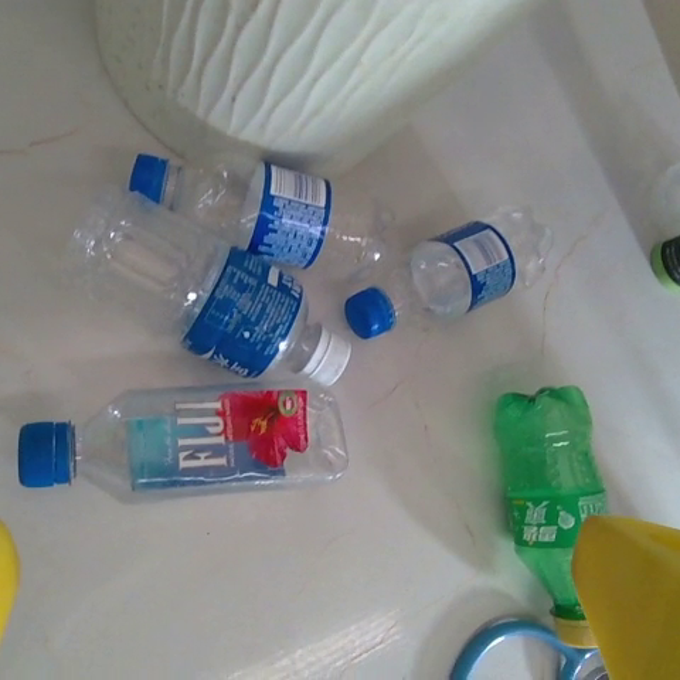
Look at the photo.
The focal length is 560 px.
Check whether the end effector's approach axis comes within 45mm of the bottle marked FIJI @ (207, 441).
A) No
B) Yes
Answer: A
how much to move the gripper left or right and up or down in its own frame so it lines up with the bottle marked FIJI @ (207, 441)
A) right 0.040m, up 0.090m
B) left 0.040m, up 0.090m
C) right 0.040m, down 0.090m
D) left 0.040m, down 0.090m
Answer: D
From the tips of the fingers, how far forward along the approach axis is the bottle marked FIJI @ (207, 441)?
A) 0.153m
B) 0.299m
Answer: A
